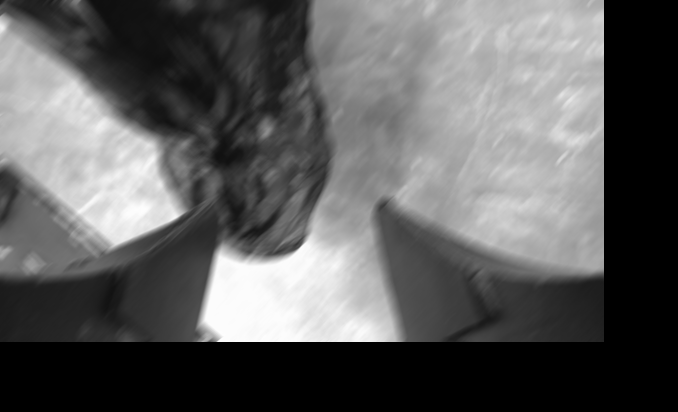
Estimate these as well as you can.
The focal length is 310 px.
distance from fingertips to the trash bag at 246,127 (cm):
4
